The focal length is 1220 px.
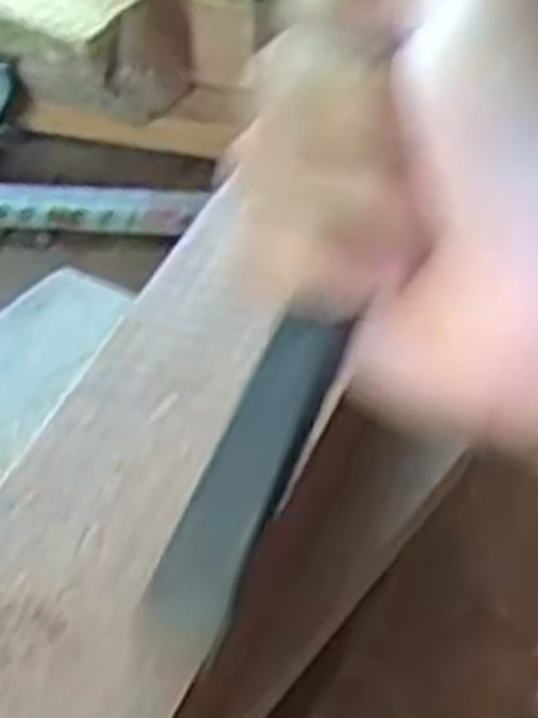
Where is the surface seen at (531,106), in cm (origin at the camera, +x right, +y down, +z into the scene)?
(4.9, -4.7, 22.7)

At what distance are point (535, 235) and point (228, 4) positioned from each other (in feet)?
0.859

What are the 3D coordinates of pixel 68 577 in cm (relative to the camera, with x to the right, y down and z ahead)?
(-4.2, 4.6, 25.8)

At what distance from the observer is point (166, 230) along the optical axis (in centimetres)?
43.3

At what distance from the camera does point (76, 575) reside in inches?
10.16

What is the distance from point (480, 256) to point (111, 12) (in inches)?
9.53

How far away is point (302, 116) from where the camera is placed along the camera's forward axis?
24.8 cm

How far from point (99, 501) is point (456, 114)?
4.52 inches

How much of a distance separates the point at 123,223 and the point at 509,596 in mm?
198

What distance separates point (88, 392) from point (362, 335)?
0.084m

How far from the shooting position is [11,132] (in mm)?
497

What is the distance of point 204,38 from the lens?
0.465 m

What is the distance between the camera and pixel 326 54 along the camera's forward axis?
248mm

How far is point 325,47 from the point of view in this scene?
0.248 m

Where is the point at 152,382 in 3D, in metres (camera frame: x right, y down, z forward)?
(-0.028, 0.006, 0.300)

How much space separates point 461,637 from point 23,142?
0.285 meters

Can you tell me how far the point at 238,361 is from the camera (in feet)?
0.983

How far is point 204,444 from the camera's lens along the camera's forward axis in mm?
279
